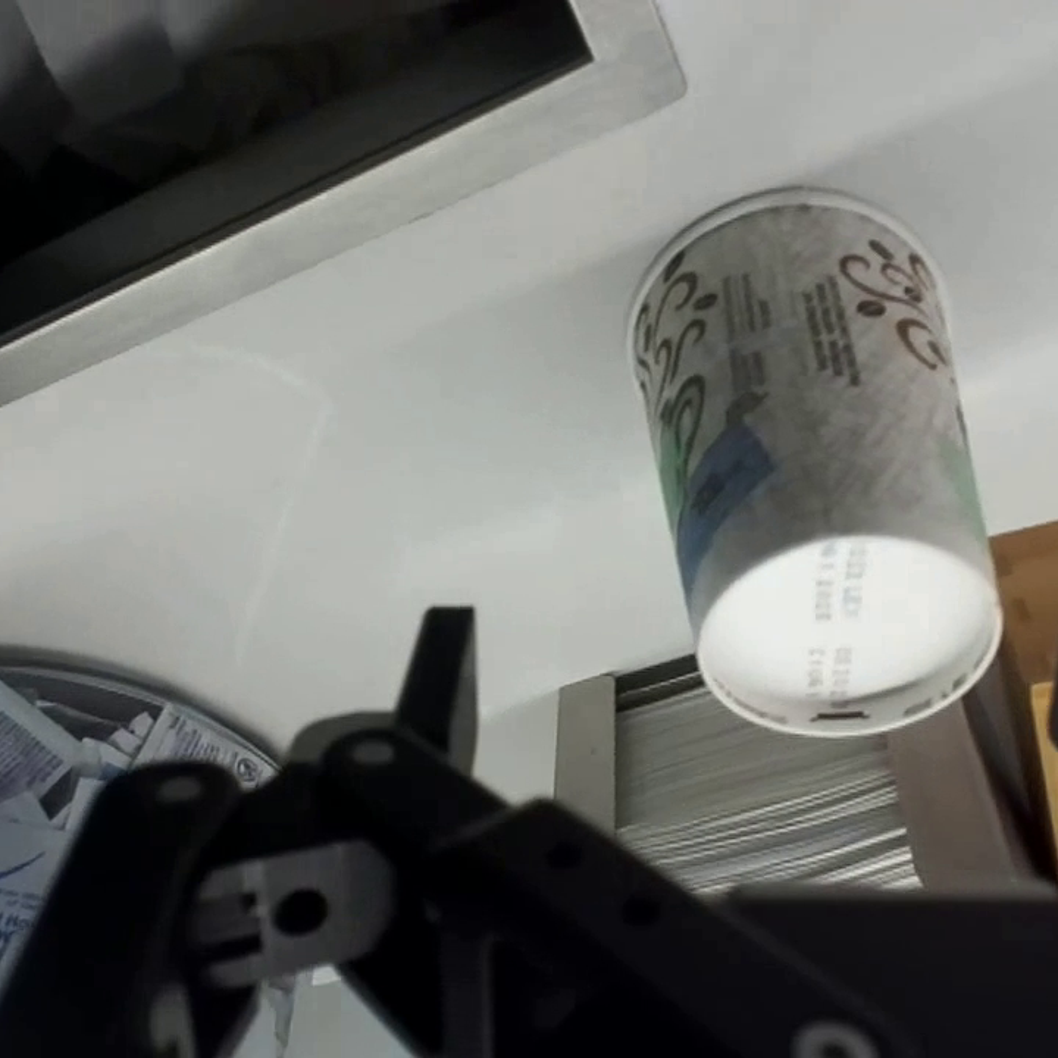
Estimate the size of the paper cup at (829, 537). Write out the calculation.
Real size: about 13.6 cm
Opposite edges: (761, 194), (869, 734)
Size in pixels = sqrt((869 - 761)^2 + (734 - 194)^2) = 551 px
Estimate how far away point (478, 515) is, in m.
0.35
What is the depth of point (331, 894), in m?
0.12
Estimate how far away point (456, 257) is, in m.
0.29
